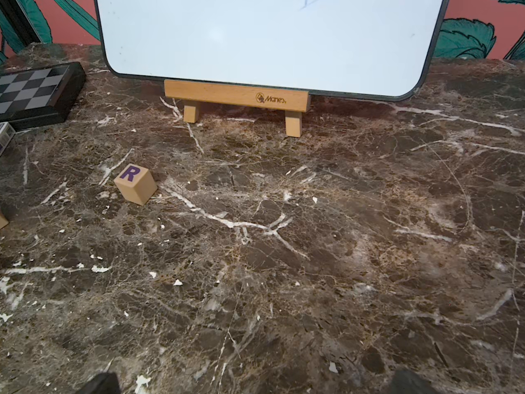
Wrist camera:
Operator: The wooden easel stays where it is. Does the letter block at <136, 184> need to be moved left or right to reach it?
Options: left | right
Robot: right
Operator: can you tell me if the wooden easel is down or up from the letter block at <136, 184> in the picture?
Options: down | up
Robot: up
